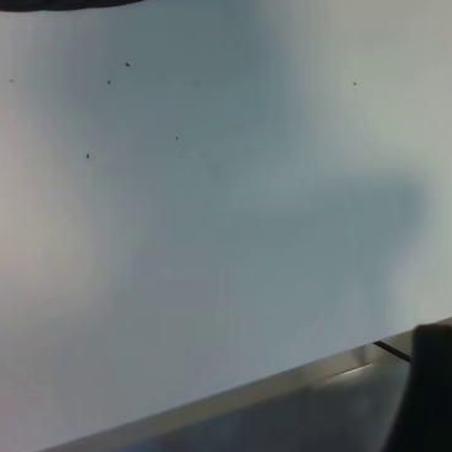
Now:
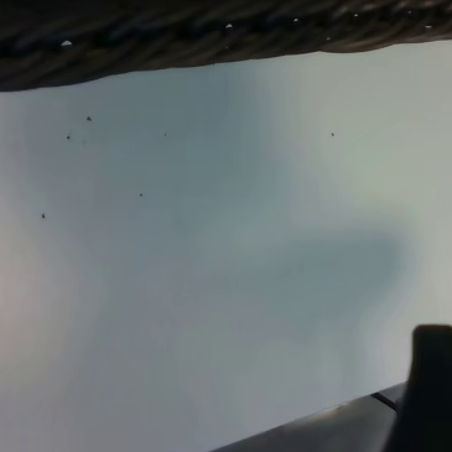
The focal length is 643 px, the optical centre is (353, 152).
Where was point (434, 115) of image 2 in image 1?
[450, 66]
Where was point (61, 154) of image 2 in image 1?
[101, 98]
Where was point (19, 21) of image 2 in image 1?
out of view
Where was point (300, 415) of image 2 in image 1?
[328, 354]
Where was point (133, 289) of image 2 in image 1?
[170, 228]
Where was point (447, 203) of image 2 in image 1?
out of view
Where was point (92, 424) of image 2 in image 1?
[134, 355]
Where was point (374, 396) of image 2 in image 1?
[398, 339]
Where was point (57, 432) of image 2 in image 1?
[103, 362]
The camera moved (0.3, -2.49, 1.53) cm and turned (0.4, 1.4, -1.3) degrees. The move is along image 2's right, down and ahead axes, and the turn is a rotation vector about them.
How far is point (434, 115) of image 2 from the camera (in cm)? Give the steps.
Match in image 1: (450, 66)
Lens distortion: small
With the camera's turn undone = (450, 66) rotated by (-0.4, -1.4, 1.3) degrees = (436, 73)
Shift in y = 73 − 115 = -42 px
Pixels from centre = 73 − 152 = -79 px
Depth = (focal length × move down − pixels from centre × move ahead) / shift = (643 × (-2.49) − (-79) × 1.53) / (-42) = (-1601.07 − (-120.87)) / (-42) = -1480.2 / (-42) = 35.2 cm
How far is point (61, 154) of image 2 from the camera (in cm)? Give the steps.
Match in image 1: (101, 98)
Lens distortion: small
With the camera's turn undone = (101, 98) rotated by (-0.4, -1.4, 1.3) degrees = (84, 96)
Shift in y = 96 − 154 = -58 px
Pixels from centre = 96 − 152 = -56 px
Depth = (focal length × move down − pixels from centre × move ahead) / shift = (643 × (-2.49) − (-56) × 1.53) / (-58) = (-1601.07 − (-85.68)) / (-58) = -1515.39 / (-58) = 26.1 cm
